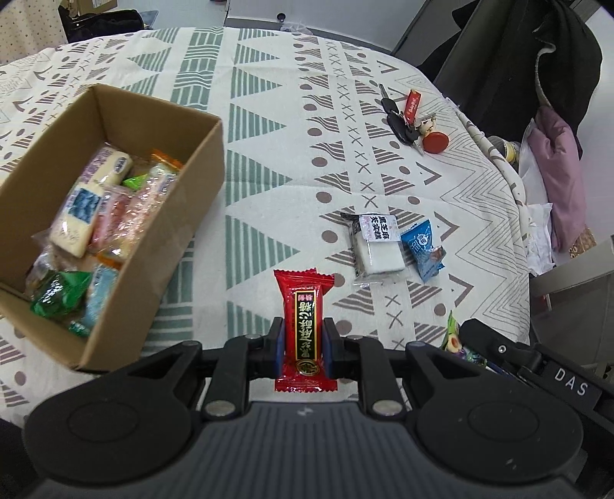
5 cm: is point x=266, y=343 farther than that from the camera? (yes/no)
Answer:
Yes
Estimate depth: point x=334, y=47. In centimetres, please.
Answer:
About 42.2 cm
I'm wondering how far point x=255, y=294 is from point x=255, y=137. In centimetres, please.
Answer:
About 18.5 cm
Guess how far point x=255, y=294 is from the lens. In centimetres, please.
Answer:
About 25.2 cm
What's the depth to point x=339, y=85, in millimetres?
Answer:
About 387 mm
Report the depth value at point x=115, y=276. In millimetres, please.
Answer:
About 192 mm
